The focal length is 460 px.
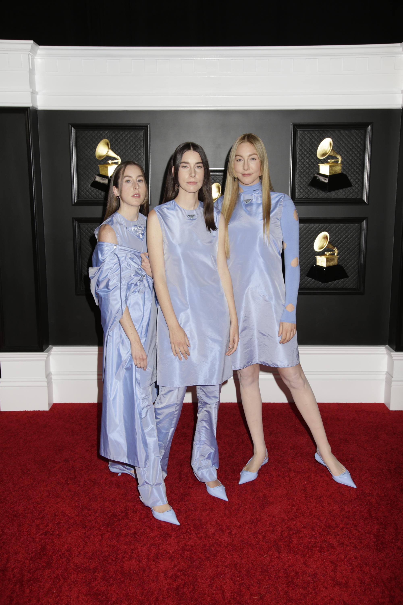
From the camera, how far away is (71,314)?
3191 mm

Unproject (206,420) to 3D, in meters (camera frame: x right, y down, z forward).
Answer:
(0.02, 0.54, 2.12)

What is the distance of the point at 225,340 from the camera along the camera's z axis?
2.02m

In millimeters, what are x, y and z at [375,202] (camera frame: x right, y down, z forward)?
(1160, -663, 3047)

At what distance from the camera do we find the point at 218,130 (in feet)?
9.76

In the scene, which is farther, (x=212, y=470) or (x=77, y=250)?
(x=77, y=250)

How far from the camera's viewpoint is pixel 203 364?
2002 mm

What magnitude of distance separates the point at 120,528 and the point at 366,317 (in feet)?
6.96

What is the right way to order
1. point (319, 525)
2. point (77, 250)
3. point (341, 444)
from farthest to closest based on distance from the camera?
1. point (77, 250)
2. point (341, 444)
3. point (319, 525)

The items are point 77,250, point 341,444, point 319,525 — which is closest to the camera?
point 319,525

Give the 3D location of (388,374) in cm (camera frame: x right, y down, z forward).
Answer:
(129, 50, 316)

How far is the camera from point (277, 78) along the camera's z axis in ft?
9.52

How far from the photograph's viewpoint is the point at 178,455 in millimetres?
2529

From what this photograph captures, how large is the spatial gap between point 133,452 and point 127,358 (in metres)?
0.41

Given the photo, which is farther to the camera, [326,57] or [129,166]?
[326,57]

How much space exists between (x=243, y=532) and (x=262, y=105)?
8.04 feet

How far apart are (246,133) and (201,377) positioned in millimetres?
1494

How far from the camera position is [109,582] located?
164 cm

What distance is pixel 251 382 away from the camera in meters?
2.26

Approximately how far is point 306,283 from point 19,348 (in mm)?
2000

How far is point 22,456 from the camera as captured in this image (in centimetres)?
253

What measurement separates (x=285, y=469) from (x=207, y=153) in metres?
1.98
